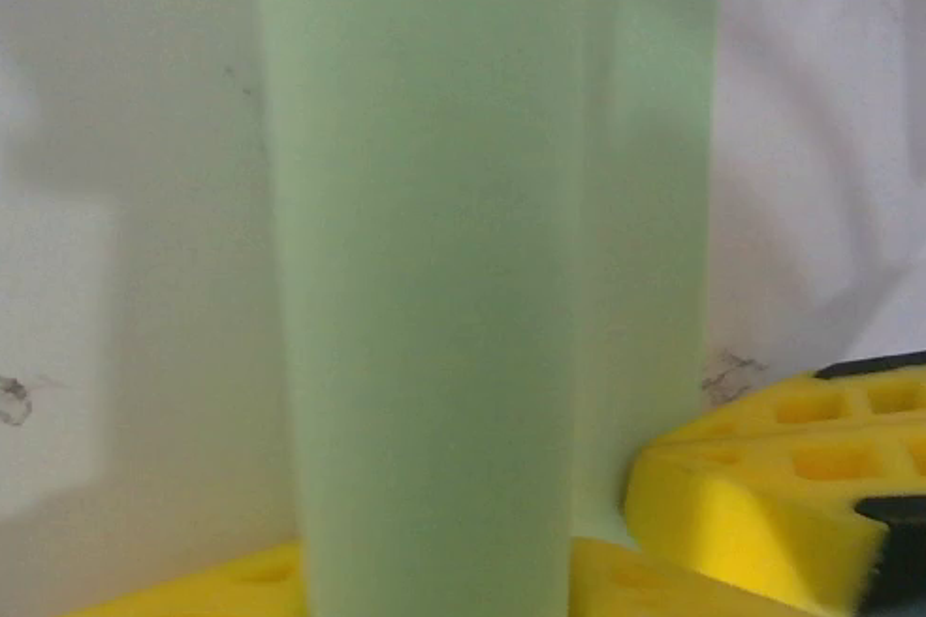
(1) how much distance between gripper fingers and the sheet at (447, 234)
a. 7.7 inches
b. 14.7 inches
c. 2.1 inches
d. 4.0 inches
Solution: c.
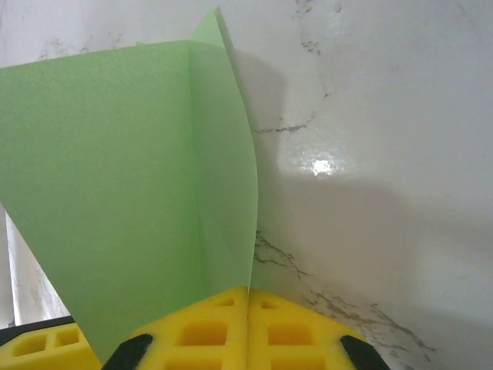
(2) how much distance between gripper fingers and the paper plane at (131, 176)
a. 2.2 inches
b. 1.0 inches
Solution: a.
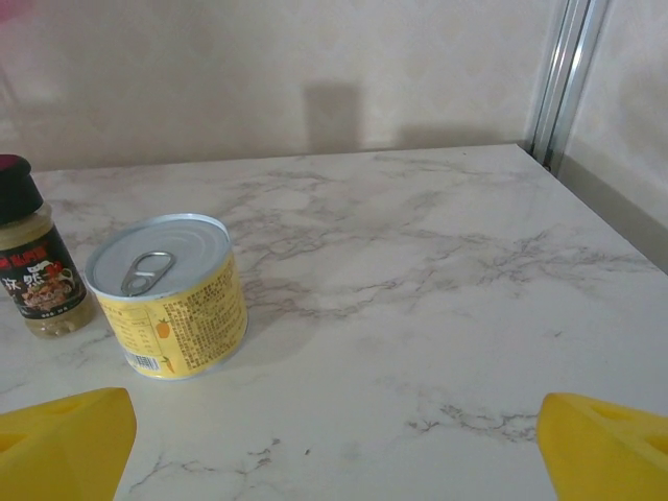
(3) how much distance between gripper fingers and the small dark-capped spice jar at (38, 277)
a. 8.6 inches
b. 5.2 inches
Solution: a.
